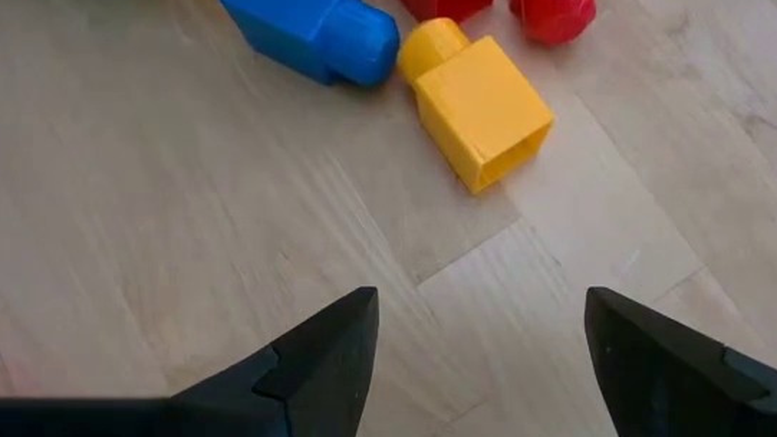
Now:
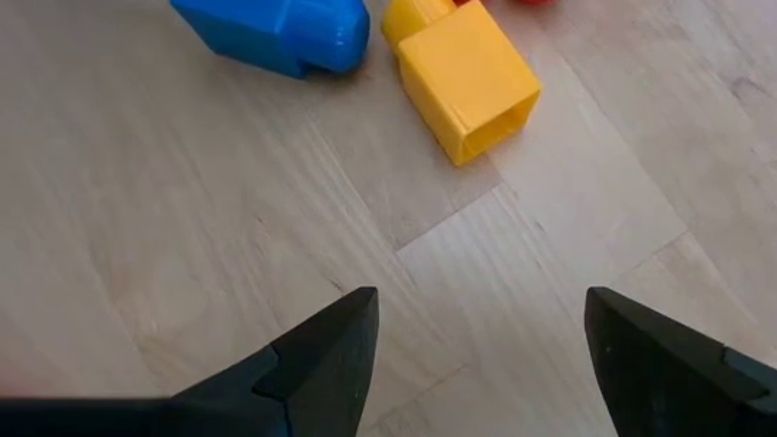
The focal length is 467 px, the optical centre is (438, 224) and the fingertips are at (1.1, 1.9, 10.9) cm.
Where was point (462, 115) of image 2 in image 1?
[480, 146]
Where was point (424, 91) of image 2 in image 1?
[441, 123]
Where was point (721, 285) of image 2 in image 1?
[741, 322]
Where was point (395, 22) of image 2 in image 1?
[413, 57]
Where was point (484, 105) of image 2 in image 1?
[501, 136]
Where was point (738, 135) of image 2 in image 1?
[752, 172]
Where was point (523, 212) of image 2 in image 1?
[541, 248]
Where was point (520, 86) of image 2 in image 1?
[533, 117]
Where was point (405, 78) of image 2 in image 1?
[422, 110]
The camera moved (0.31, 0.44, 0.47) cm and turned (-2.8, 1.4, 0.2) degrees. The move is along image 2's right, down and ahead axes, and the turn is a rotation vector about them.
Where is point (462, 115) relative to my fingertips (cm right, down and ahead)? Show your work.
In image 1: (480, 146)
Lens distortion: small
Without the rotation = (480, 146) rotated by (2.8, -1.4, -0.2) degrees = (469, 122)
Parallax in x = 469 - 462 = 7 px, too small to triangulate
Depth ≈ 14.3 cm
Right of the camera = (x - centre x) · depth / focal length = (462 - 438) · 14.3 / 467 = 0.7 cm
Down from the camera = (y - centre y) · depth / focal length = (115 - 224) · 14.3 / 467 = -3.3 cm
From the fingertips = (right, down, depth) - fingertips = (0.7, -3.3, 14.3) - (1.1, 1.9, 10.9) = (-0.4, -5.2, 3.4) cm
Between the fingers? no
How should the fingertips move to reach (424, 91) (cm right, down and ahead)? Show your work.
In image 1: (441, 123)
Lens distortion: small
Without the rotation = (441, 123) rotated by (2.8, -1.4, -0.2) degrees = (429, 99)
Parallax in y = 99 - 91 = 8 px, too small to triangulate
Depth ≈ 15.1 cm
Right of the camera = (x - centre x) · depth / focal length = (424 - 438) · 15.1 / 467 = -0.5 cm
Down from the camera = (y - centre y) · depth / focal length = (91 - 224) · 15.1 / 467 = -4.3 cm
From the fingertips = (right, down, depth) - fingertips = (-0.5, -4.3, 15.1) - (1.1, 1.9, 10.9) = (-1.6, -6.2, 4.2) cm
Between the fingers? no
